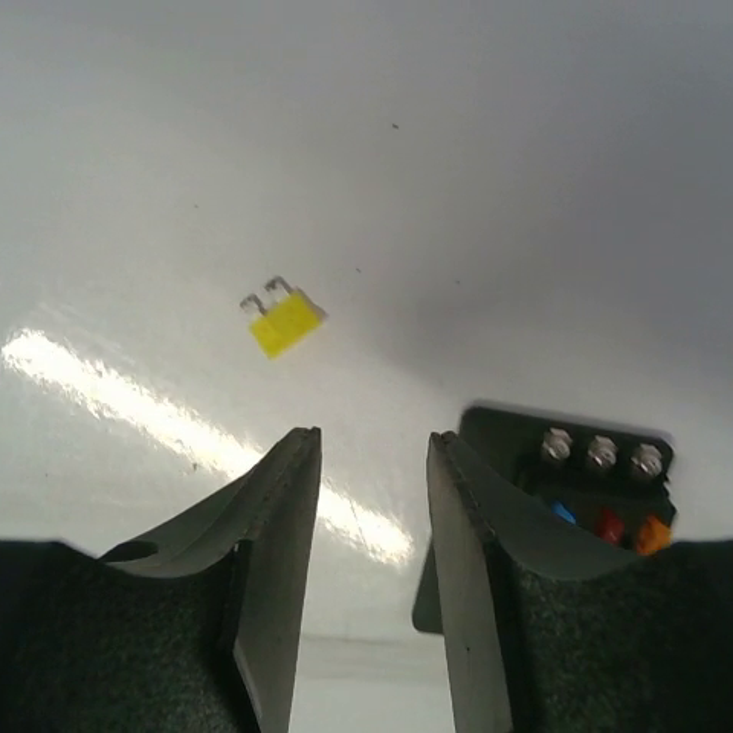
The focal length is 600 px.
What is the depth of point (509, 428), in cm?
19.0
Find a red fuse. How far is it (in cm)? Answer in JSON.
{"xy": [613, 523], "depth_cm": 17.9}
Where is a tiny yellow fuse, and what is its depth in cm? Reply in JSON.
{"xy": [283, 324], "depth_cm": 18.0}
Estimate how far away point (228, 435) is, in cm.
19.3
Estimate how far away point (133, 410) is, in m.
0.190
